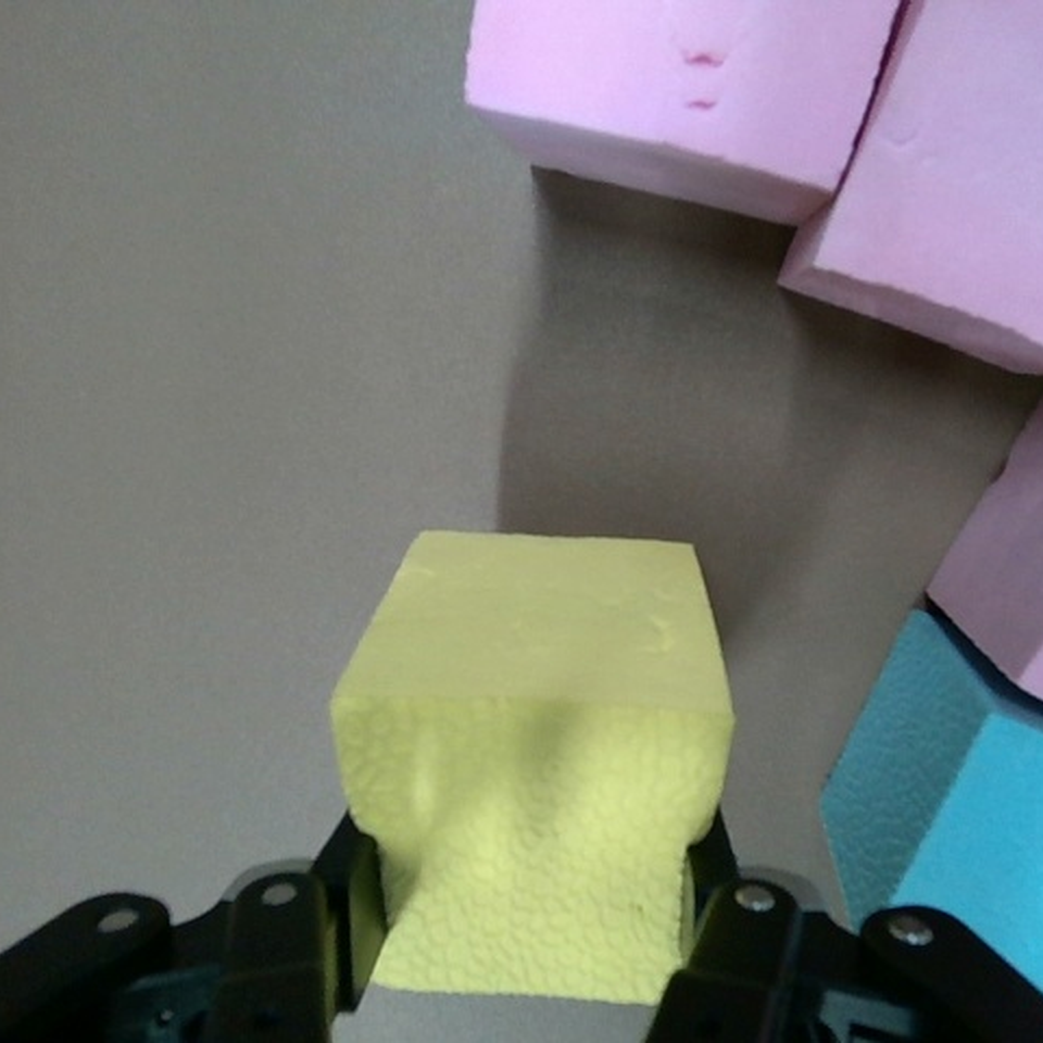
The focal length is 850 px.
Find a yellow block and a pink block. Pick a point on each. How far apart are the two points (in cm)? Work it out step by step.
Yellow block: at (533, 718), depth ≈ 12.7 cm
Pink block: at (718, 103), depth ≈ 12.9 cm
Difference in the image plane ≈ 9.8 cm
Depth difference = 12.9 − 12.7 = 0.2 cm
Straight-line distance = √(difference in the image plane² + depth difference²) = √(9.8² + 0.2²) = 9.8 cm
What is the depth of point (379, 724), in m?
0.128
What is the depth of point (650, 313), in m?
0.196
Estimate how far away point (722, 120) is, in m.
0.129
